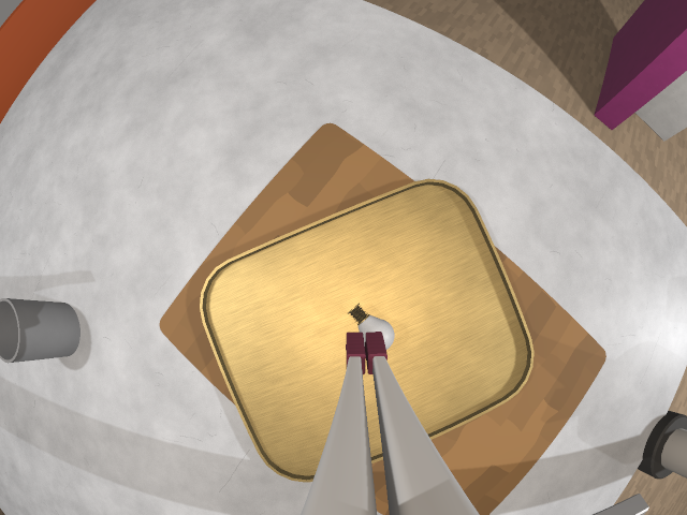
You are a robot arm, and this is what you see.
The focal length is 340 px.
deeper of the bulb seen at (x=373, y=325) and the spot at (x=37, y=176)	The spot at (x=37, y=176)
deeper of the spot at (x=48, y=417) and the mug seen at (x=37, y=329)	The spot at (x=48, y=417)
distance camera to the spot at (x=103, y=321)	12.2 inches
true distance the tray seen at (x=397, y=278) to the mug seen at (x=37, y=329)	14.4 inches
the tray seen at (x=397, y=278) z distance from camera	11.9 inches
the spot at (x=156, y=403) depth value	11.7 inches
